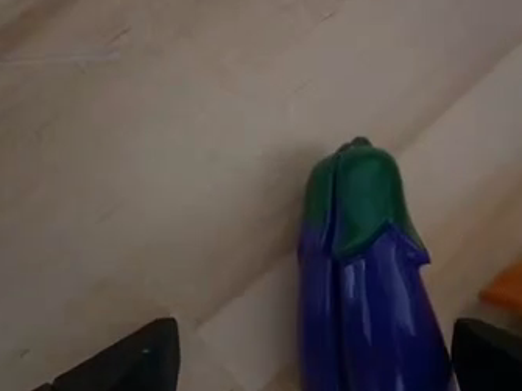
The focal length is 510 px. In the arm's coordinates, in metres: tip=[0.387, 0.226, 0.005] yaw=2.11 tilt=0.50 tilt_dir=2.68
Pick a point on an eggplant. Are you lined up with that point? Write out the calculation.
Eggplant: at (371, 317)
Going straight down, the gripper lands at: (319, 346)
Offset right in the image ~ 0.001 m
Offset up in the image ~ 0.010 m
Image right, in the arm's axes = (cos(yaw), sin(yaw)) = (cos(2.11), sin(2.11)) = (-0.513, 0.858)
Image up, in the arm's axes = (-sin(yaw), cos(yaw)) = (-0.858, -0.513)
Move = offset right * image right + offset up * image up = 0.001 * (-0.513, 0.858) + 0.010 * (-0.858, -0.513) = (-0.009, -0.004) m
New position = tip + move = (0.387, 0.226) + (-0.009, -0.004) = (0.378, 0.222) m
Length of the move = sqrt((-0.009)**2 + (-0.004)**2) = 0.010 m
Lined up (within 0.02 m)? 0.010 < 0.02, so yes
